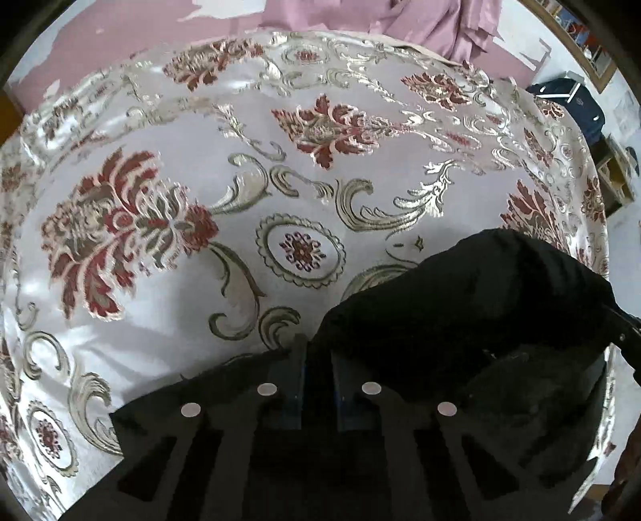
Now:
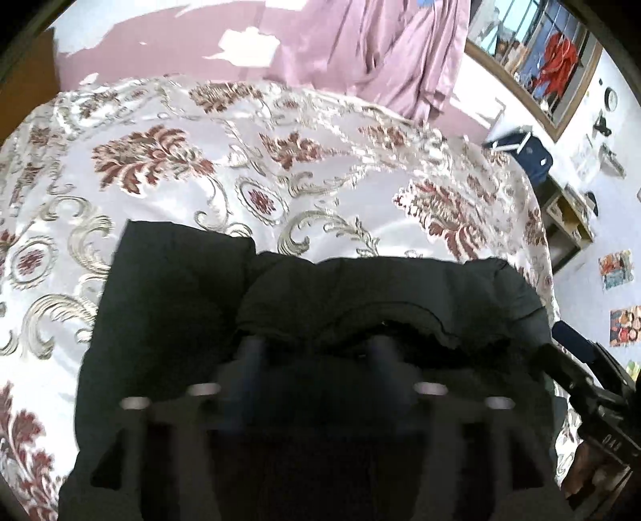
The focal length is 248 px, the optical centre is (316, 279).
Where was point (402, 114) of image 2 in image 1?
[441, 53]
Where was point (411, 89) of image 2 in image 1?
[448, 24]
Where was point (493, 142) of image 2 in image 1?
[540, 87]
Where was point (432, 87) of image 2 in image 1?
[474, 23]
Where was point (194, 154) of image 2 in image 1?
[175, 201]
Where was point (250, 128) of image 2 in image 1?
[257, 105]
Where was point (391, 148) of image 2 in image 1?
[449, 106]
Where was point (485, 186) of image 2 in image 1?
[542, 143]
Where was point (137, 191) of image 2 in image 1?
[113, 308]
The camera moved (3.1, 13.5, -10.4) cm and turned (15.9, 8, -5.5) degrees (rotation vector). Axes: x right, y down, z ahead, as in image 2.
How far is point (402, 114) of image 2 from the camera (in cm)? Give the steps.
Match in image 1: (441, 53)
Lens distortion: too large to triangulate
Estimated depth ~ 75.9 cm
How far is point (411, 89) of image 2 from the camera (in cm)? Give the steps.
Match in image 1: (448, 24)
Lens distortion: too large to triangulate
Estimated depth ~ 66.3 cm
